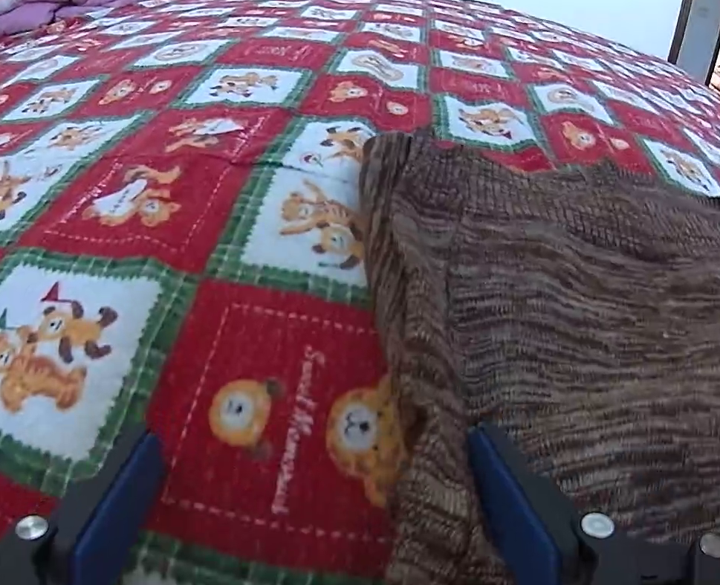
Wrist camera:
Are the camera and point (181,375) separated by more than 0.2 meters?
No

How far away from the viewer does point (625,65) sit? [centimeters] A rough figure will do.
71 centimeters

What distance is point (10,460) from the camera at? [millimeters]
91 millimeters

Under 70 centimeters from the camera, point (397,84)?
Yes

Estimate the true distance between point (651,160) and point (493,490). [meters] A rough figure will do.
0.34 meters

